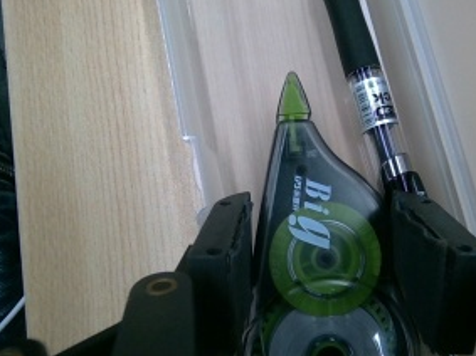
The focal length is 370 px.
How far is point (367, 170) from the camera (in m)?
0.12
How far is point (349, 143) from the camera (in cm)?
12.2
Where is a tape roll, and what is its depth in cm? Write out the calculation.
Pixel: (323, 254)
Opposite edges: (269, 258), (380, 258)
Size in pixels = 380 - 269 = 111 px
Actual size ≈ 2.6 cm
Distance = focal length * actual size / size in pixels = 370 * 2.6 / 111 = 8.7 cm
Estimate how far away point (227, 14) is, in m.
0.13
